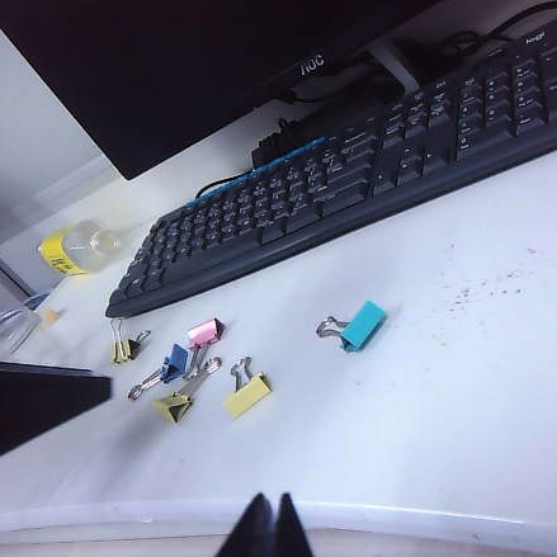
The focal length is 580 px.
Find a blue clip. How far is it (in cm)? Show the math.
Pixel: (175, 362)
Opposite edges: (169, 381), (179, 346)
Span in the image = sqrt((179 - 169)^2 + (381 - 346)^2) = 36 px
True span: about 2.6 cm
Distance from the camera = focal length * true span / span in the image = 580 * 2.6 / 36 = 41.9 cm
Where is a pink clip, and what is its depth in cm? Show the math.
Pixel: (209, 330)
Opposite edges: (189, 340), (223, 326)
Span in the image = sqrt((223 - 189)^2 + (340 - 326)^2) = 37 px
True span: about 2.6 cm
Distance from the camera = focal length * true span / span in the image = 580 * 2.6 / 37 = 40.8 cm
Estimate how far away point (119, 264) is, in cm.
71.4
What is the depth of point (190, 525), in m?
0.308
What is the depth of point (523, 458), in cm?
20.1
